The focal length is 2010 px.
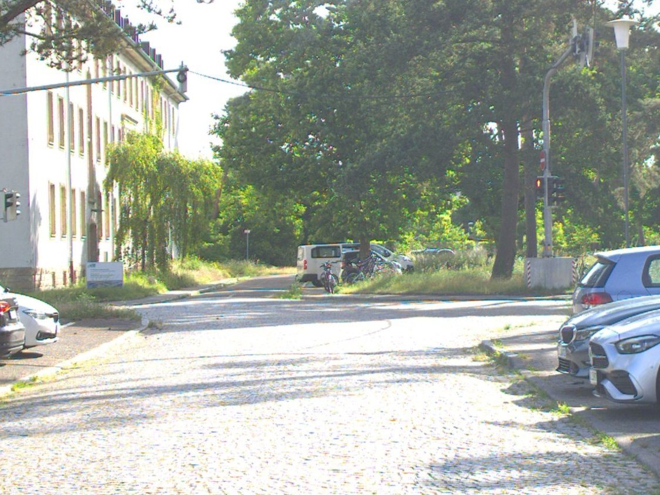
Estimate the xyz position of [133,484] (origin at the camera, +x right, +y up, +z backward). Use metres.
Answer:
(-1.25, -1.50, -12.82)

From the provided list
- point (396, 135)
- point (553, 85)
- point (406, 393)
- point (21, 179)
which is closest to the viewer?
point (406, 393)

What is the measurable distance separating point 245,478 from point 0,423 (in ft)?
20.3

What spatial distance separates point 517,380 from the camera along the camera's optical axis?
23.3 metres

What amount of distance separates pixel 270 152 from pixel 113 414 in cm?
6108

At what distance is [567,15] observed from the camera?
60.5m

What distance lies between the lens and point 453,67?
2492 inches

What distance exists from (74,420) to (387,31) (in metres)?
61.1

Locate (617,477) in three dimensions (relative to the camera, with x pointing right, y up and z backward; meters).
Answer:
(1.95, -1.55, -13.58)

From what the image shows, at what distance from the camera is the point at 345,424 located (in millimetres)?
16890

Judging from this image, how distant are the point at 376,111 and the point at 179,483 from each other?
6486 cm

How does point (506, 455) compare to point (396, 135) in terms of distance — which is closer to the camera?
point (506, 455)

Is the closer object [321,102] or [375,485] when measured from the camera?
[375,485]

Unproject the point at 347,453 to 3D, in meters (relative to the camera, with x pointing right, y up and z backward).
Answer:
(0.13, -1.49, -14.65)

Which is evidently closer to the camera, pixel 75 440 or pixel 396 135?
pixel 75 440

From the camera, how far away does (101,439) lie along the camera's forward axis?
52.7 feet

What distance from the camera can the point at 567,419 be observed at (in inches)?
715

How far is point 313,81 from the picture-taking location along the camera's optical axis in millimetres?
77787

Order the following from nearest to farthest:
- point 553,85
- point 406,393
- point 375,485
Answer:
point 375,485
point 406,393
point 553,85

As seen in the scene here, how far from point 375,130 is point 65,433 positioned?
6081cm

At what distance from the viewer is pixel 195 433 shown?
16557mm

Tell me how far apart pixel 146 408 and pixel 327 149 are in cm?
5880

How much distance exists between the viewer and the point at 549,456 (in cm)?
1458
